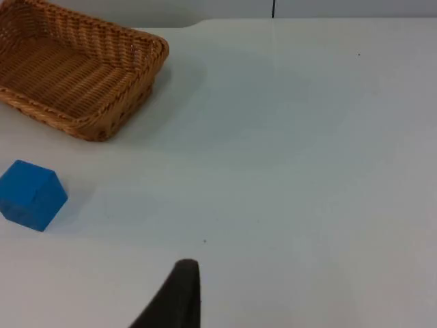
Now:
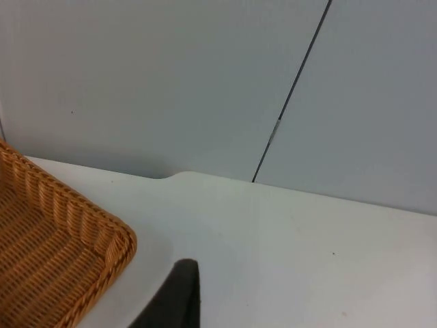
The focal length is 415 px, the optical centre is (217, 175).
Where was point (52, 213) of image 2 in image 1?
[95, 51]
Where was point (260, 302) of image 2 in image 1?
[290, 94]
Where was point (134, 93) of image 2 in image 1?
out of view
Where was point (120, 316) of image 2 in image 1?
[167, 115]
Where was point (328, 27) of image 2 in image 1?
out of view
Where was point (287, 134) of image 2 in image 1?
out of view
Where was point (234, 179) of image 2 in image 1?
[254, 19]
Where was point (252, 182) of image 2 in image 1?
[272, 17]
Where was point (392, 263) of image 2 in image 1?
[417, 56]
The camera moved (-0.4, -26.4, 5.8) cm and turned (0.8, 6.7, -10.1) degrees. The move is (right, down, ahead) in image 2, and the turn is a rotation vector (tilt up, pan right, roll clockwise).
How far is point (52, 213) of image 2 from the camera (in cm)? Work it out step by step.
In image 1: (95, 51)
Lens distortion: small
Without the rotation = (95, 51) rotated by (-0.8, -6.7, 10.1) degrees = (66, 28)
Shift in y = 28 - 213 = -185 px
Pixels from centre = 28 - 175 = -147 px
Depth = (focal length * move down - pixels from centre * move ahead) / shift = (415 * (-26.4) - (-147) * 5.8) / (-185) = (-10956 - (-852.6)) / (-185) = -10103.4 / (-185) = 54.6 cm
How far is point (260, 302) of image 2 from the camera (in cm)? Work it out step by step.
In image 1: (290, 94)
Lens distortion: small
Without the rotation = (290, 94) rotated by (-0.8, -6.7, 10.1) degrees = (253, 111)
Shift in y = 111 - 302 = -191 px
Pixels from centre = 111 - 175 = -64 px
Depth = (focal length * move down - pixels from centre * move ahead) / shift = (415 * (-26.4) - (-64) * 5.8) / (-191) = (-10956 - (-371.2)) / (-191) = -10584.8 / (-191) = 55.4 cm
